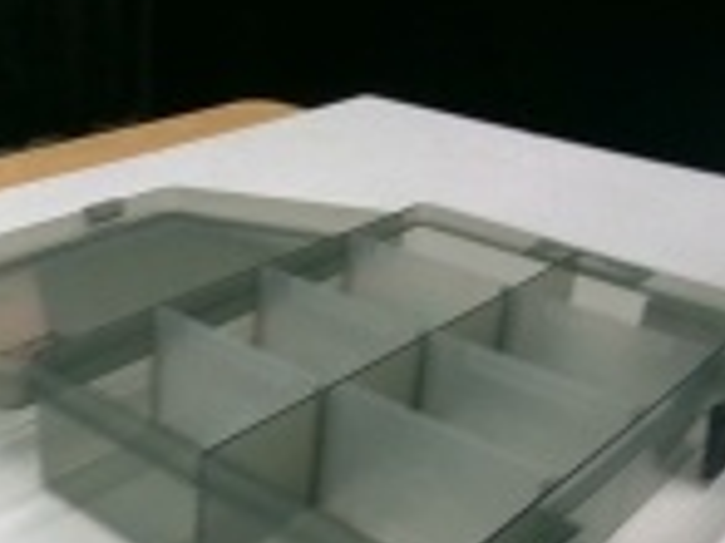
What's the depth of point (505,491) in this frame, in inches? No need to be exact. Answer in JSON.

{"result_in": 10}

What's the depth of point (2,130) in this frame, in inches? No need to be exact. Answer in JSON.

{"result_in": 98}

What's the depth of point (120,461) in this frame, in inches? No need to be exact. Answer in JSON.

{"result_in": 11}

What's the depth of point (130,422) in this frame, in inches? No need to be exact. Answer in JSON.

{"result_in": 10}

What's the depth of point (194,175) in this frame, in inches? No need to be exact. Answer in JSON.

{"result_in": 22}

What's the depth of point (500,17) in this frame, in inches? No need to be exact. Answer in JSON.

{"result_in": 47}

